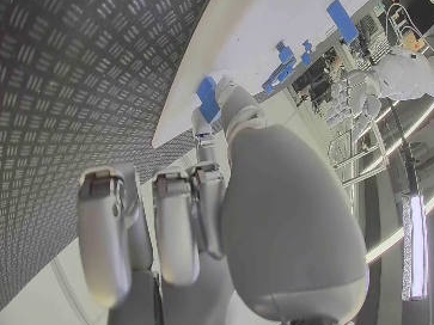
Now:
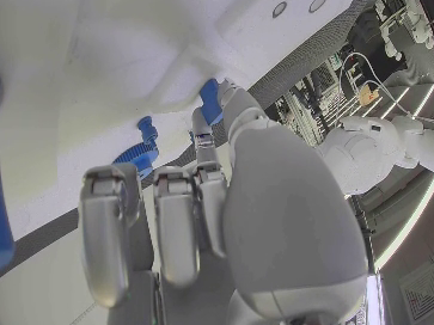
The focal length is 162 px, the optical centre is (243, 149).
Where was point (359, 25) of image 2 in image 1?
out of view
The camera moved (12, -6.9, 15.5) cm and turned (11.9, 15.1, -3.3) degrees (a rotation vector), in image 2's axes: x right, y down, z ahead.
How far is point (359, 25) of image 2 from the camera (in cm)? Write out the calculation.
Match in image 1: out of view, so can't triangulate
Estimated depth ≈ 144.9 cm
